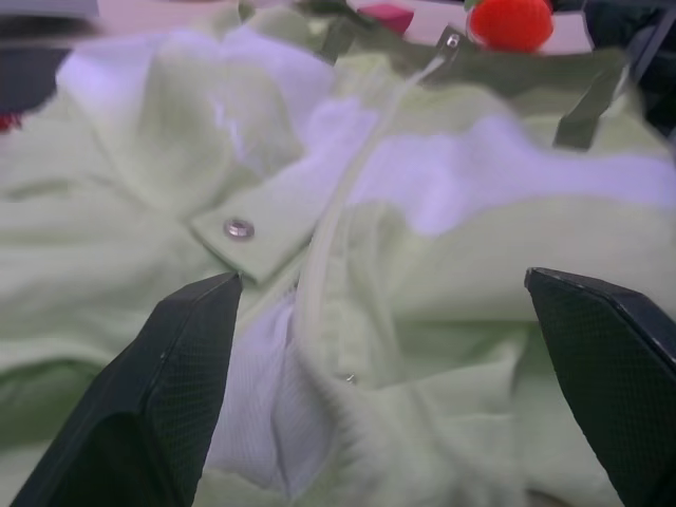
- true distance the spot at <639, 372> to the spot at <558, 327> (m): 0.02
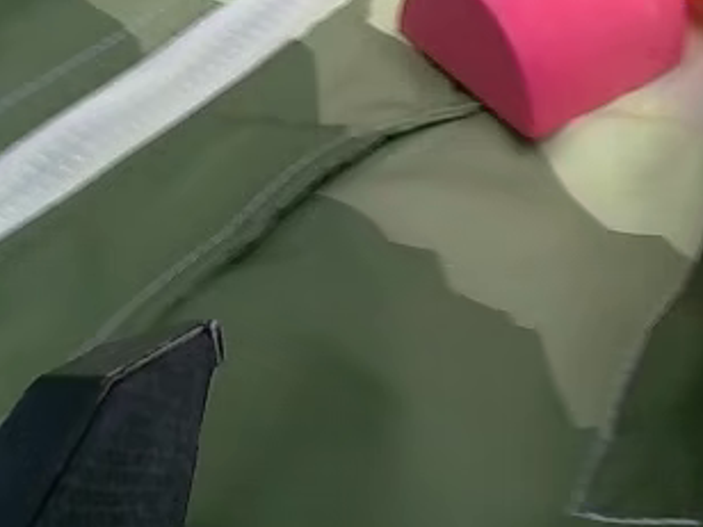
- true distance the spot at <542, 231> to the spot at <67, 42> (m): 0.09
